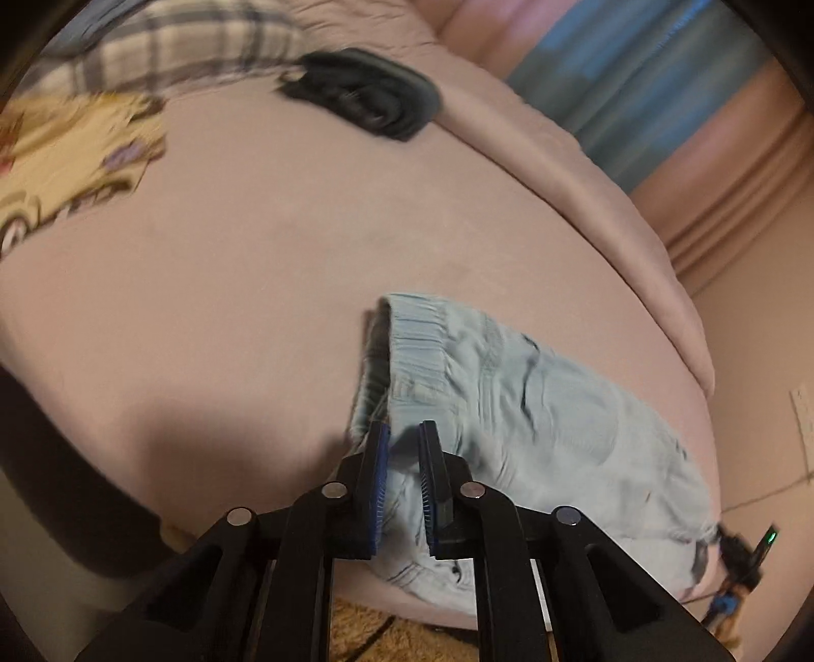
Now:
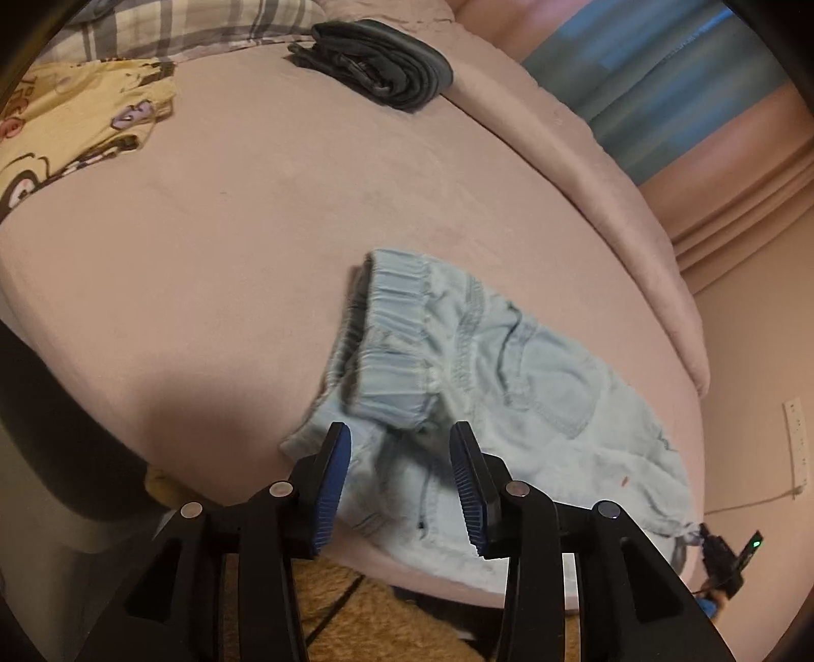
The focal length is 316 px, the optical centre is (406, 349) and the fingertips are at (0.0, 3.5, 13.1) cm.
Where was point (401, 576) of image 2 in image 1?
[434, 615]
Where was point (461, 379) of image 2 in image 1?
[488, 420]
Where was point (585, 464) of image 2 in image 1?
[613, 488]
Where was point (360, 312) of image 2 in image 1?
[380, 362]
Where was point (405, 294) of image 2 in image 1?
[425, 339]
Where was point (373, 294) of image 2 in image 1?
[394, 343]
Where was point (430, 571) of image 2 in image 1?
[465, 610]
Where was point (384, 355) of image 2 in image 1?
[413, 406]
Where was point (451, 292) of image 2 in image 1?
[469, 332]
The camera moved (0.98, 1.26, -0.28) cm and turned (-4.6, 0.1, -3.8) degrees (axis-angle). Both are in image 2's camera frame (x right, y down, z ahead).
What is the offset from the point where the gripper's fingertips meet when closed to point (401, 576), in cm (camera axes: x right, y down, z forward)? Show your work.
In image 1: (434, 615)
Lens distortion: too large to triangulate
Depth by eye ≈ 14.2 cm
Right of the camera ≈ -0.3 cm
Down from the camera ≈ 12.5 cm
From the fingertips = (right, down, depth) - fingertips = (-0.3, 12.5, 14.2) - (0.0, 3.5, 13.1) = (-0.3, 9.0, 1.1) cm
Would closing now pinch that exact spot? no
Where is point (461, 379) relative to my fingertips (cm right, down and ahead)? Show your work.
In image 1: (488, 420)
Lens distortion: too large to triangulate
Depth by eye ≈ 16.3 cm
Right of the camera = (x - centre x) · depth / focal length = (461 - 406) · 16.3 / 316 = 2.8 cm
Down from the camera = (y - centre y) · depth / focal length = (379 - 349) · 16.3 / 316 = 1.5 cm
From the fingertips = (right, down, depth) - fingertips = (2.8, 1.5, 16.3) - (0.0, 3.5, 13.1) = (2.8, -2.0, 3.2) cm
Would closing now pinch that exact spot? no
